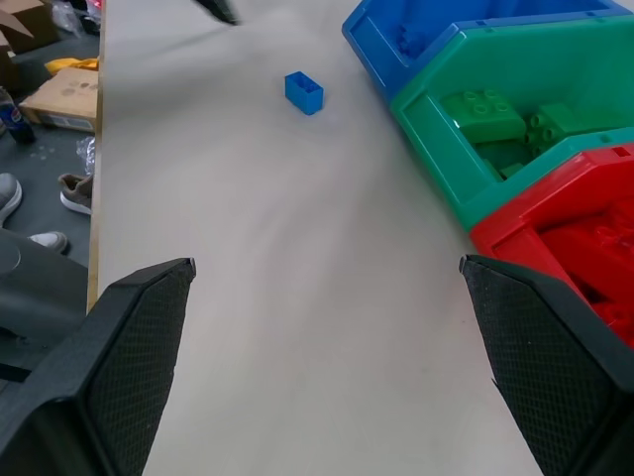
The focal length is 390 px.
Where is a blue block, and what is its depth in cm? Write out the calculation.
Location: (302, 92)
Edge pixels: (285, 77), (322, 108)
Apparent span = √((322 - 285)² + (108 - 77)²) = 48 px
Real span ≈ 3.9 cm
Distance = focal length · real span / apparent span = 390 · 3.9 / 48 = 31.7 cm
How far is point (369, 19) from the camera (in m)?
0.319
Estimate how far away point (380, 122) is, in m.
0.327
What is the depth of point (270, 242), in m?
0.252
